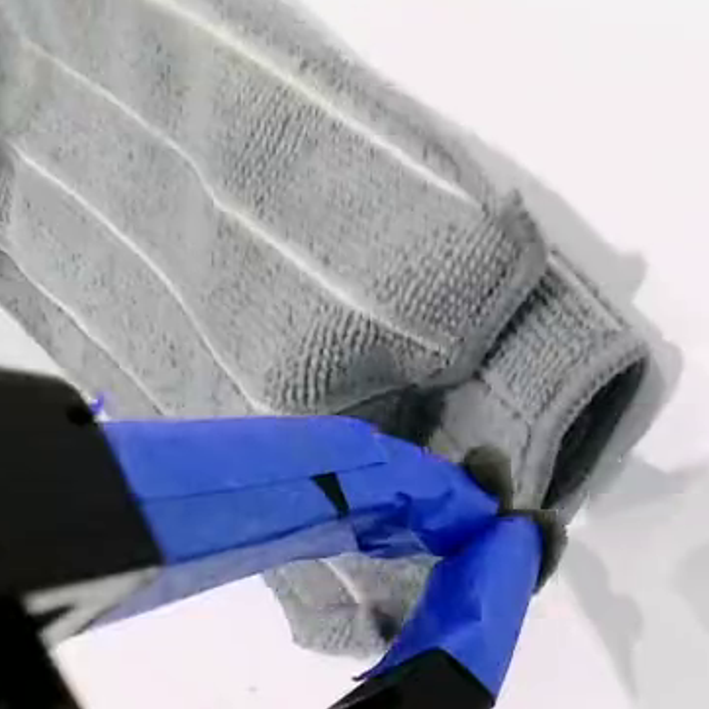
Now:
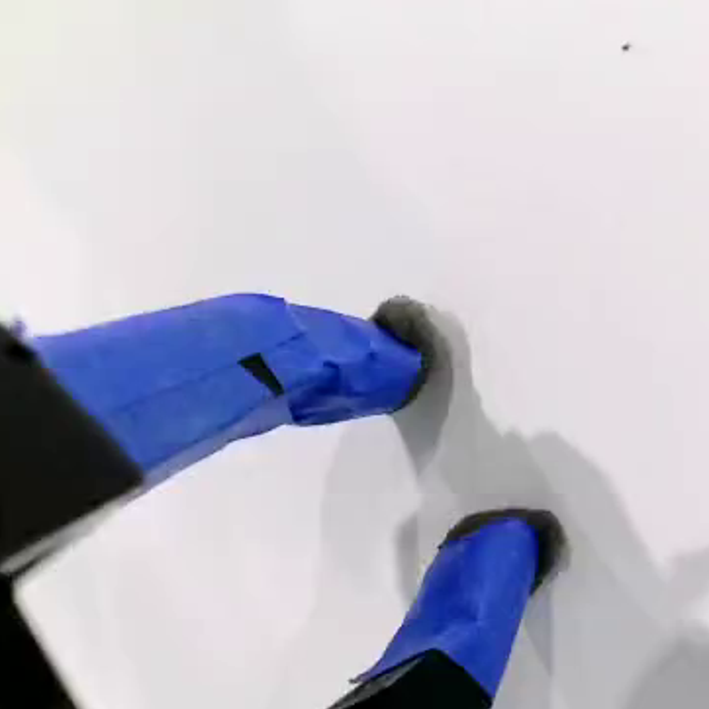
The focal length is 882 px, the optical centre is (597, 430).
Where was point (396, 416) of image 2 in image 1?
hidden
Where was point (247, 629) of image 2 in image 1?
out of view
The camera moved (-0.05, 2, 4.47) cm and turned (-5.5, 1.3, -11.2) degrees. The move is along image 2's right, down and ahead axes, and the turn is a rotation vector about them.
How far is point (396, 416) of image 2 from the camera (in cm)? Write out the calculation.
Match in image 1: hidden, so can't triangulate
Depth by eye: about 16.6 cm
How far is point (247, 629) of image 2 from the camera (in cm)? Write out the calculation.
Match in image 1: out of view, so can't triangulate
Depth by eye: about 20.6 cm
